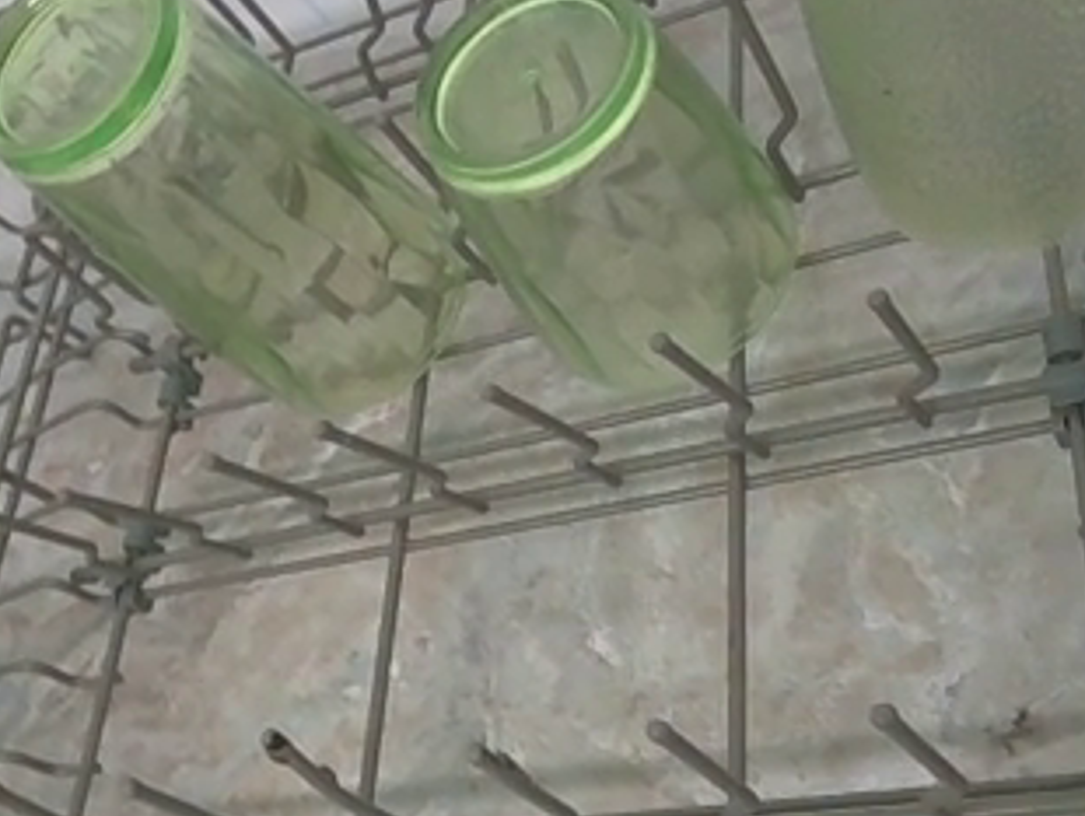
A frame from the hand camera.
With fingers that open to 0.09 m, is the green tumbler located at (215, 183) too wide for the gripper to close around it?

No.

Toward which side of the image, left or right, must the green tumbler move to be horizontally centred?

right

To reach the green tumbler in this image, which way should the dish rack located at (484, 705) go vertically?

up

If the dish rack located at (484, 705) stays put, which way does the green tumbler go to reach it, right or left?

right

